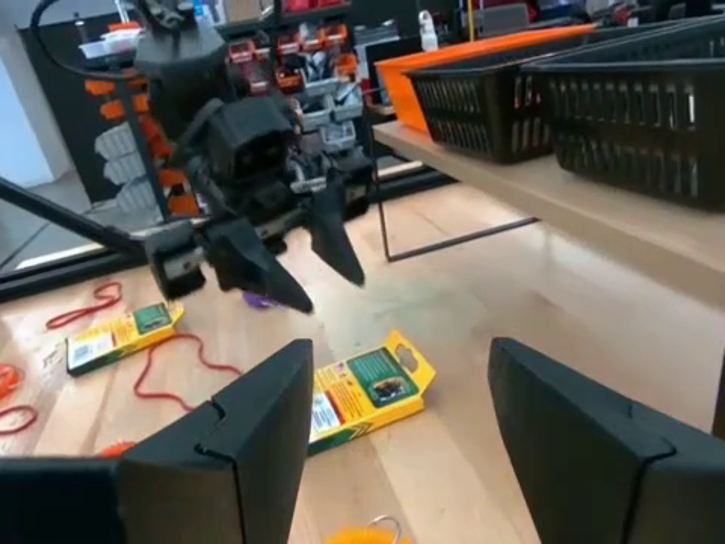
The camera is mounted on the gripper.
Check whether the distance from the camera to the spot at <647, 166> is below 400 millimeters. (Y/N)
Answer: Y
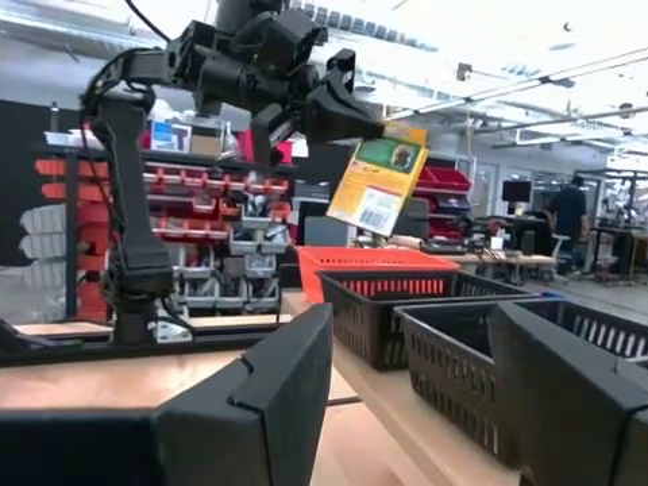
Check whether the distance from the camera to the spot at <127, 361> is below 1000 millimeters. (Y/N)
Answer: Y
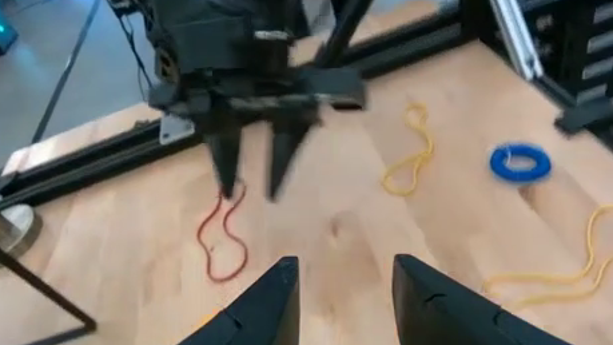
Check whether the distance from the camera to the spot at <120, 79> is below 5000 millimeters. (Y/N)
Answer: Y
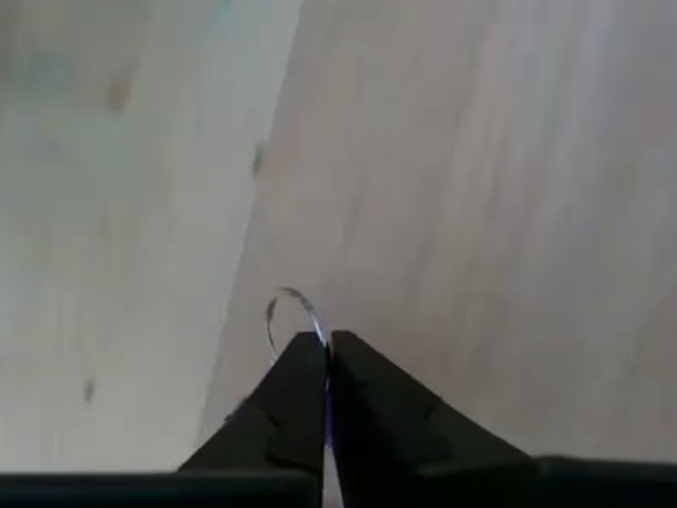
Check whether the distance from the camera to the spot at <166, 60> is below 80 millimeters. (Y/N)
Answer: N
